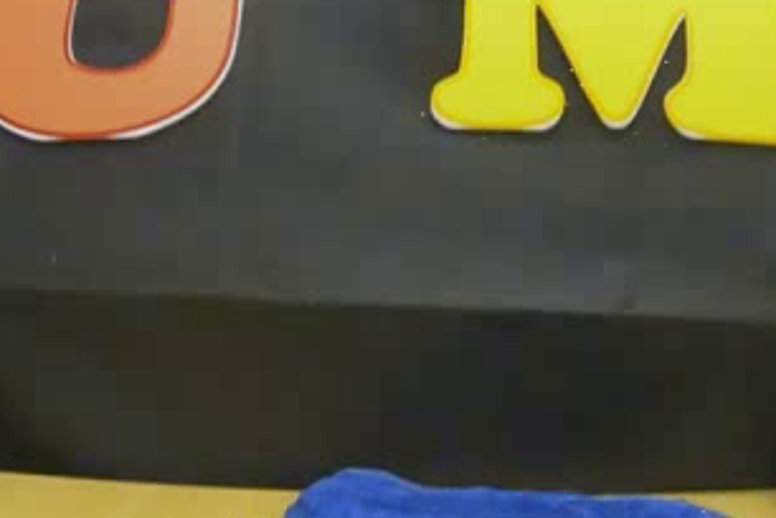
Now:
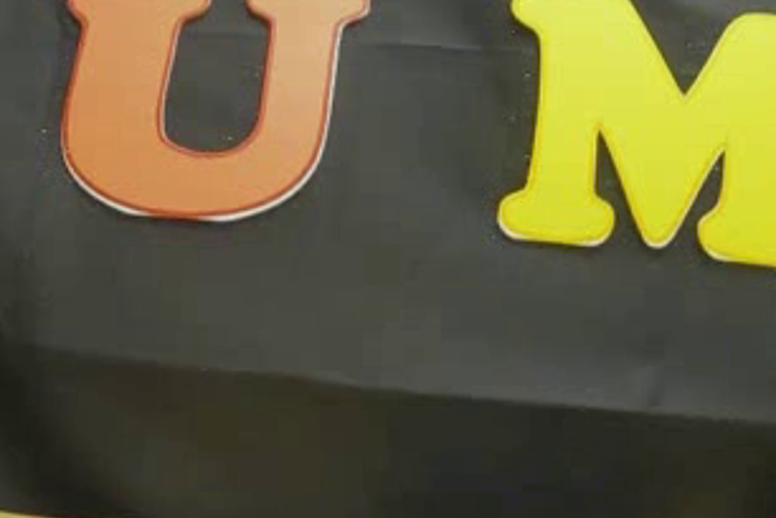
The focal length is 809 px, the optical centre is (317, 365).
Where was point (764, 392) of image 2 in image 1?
[761, 286]
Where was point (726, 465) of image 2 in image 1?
[733, 384]
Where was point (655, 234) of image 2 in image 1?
[614, 113]
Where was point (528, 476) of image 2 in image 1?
[490, 397]
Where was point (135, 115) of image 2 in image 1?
[44, 41]
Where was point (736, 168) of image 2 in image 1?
[700, 37]
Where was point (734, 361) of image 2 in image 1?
[721, 253]
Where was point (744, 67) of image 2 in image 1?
out of view
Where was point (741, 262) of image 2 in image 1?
[718, 140]
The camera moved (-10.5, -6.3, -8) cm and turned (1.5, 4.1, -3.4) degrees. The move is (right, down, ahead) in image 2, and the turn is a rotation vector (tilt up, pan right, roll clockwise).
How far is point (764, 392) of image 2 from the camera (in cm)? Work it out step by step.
Same point in image 1: (761, 286)
Lens distortion: too large to triangulate
Depth by eye ≈ 69.1 cm
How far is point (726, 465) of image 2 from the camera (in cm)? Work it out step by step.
Same point in image 1: (733, 384)
Lens distortion: too large to triangulate
Depth by eye ≈ 70.8 cm
